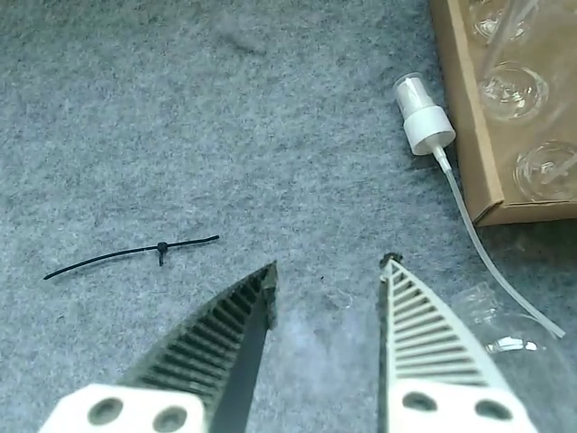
**Question:** closest to cam between the surface at (536, 354) and the surface at (447, 409)?
**Answer:** surface at (447, 409)

**Question:** closest to cam between the surface at (194, 115) and the surface at (459, 118)?
**Answer:** surface at (459, 118)

**Question:** What's the distance to the surface at (7, 358) from the camera position in centimeters? Digits only.
**Answer:** 24.2

**Question:** In three-dimensional space, how far apart are the surface at (536, 354) and the surface at (258, 166) in centimeters? Digits only.
**Answer:** 17.2

**Question:** Is the gap between the camera and the surface at (177, 297) smaller than 9.7 centimetres? Yes or no?
**Answer:** no

